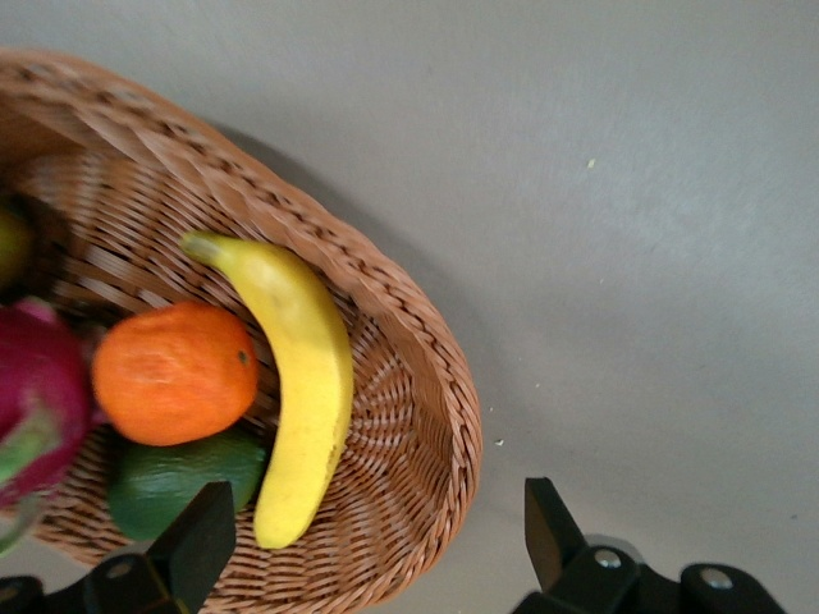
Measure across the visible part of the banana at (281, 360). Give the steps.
Actual size ≈ 14.9 cm
Opposite edges: (251, 241), (319, 506)
Size in the image = sqrt((319 - 251)^2 + (506 - 241)^2) = 274 px
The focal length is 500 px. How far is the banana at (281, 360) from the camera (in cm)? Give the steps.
Distance = focal length * actual size / size in the image = 500 * 14.9 / 274 = 27.2 cm
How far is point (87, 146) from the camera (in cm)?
24.5
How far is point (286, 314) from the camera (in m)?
0.242
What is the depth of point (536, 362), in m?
0.303
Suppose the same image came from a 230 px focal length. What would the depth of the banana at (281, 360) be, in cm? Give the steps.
Distance = focal length * actual size / size in the image = 230 * 14.9 / 274 = 12.5 cm
